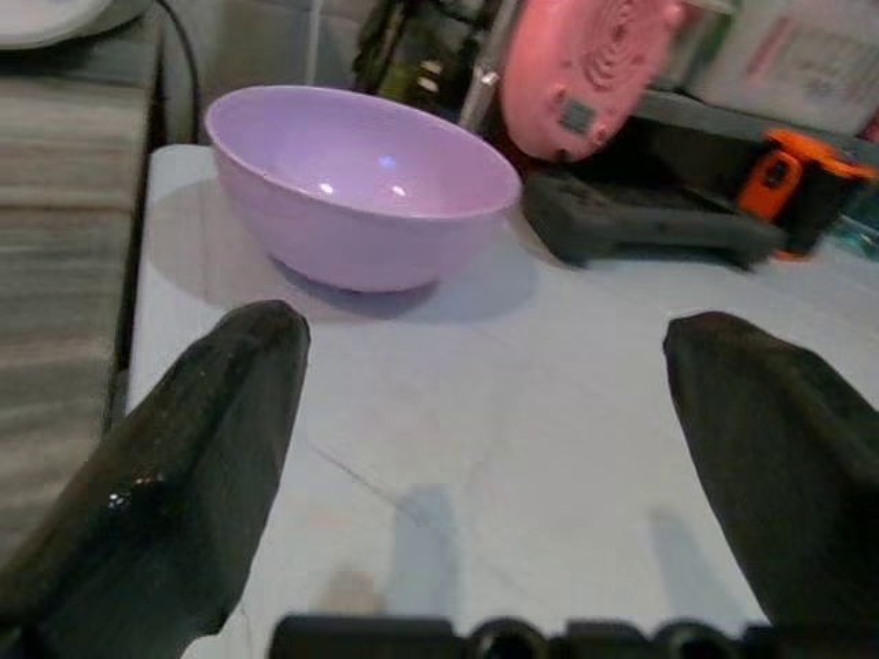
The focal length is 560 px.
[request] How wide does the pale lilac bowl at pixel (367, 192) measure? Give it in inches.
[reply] About 4.7 in.
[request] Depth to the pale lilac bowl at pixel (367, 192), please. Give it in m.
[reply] About 0.314 m.
